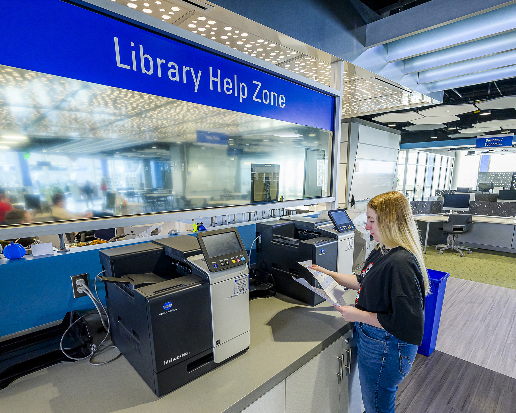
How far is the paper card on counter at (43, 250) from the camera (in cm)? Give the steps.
Edges: (31, 250), (53, 248)
Actual size: about 10.0 cm
Apparent size = sqrt((53 - 31)^2 + (250 - 248)^2) = 22 px
Focal length: about 260 px
Depth = focal length * actual size / apparent size = 260 * 10.0 / 22 = 118.2 cm
